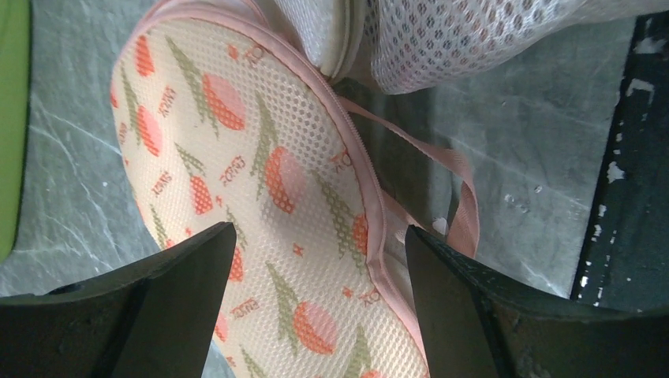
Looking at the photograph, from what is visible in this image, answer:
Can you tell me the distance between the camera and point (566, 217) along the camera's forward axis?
0.181m

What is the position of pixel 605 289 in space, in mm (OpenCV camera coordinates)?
(146, 53, 180)

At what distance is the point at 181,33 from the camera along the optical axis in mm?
156

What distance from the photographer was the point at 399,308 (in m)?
0.152

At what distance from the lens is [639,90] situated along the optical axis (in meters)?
0.161

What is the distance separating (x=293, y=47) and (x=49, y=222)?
12.86 inches

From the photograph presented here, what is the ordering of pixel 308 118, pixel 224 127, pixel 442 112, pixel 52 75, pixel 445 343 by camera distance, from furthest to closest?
pixel 52 75 > pixel 442 112 > pixel 224 127 > pixel 308 118 > pixel 445 343

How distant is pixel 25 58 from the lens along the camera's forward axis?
0.282 m

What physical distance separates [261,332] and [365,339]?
59mm

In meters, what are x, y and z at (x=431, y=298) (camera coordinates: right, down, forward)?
(0.032, 0.035, 0.111)

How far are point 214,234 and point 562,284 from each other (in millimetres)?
185

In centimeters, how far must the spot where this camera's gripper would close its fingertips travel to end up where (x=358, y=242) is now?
1.8

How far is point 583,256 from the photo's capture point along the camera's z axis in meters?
0.181

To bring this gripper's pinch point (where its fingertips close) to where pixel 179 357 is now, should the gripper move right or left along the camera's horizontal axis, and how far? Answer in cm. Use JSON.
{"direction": "left", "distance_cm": 3.9}

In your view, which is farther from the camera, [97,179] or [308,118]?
[97,179]

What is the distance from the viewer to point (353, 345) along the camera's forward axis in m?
0.163

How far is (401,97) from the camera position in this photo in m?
0.197

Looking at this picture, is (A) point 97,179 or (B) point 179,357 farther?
(A) point 97,179

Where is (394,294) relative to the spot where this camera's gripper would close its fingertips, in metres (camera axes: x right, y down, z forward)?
(0.033, 0.029, 0.003)

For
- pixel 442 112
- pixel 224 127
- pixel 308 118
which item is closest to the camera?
pixel 308 118

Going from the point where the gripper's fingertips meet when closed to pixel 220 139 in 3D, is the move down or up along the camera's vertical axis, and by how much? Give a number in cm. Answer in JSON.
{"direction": "up", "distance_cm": 4.2}

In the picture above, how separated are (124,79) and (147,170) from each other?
0.050 meters

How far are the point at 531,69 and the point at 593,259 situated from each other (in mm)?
106

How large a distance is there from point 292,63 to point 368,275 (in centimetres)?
9.6

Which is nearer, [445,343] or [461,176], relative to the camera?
[445,343]

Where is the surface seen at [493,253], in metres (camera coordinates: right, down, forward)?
(0.093, 0.036, 0.196)

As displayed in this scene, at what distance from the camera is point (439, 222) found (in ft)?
0.666
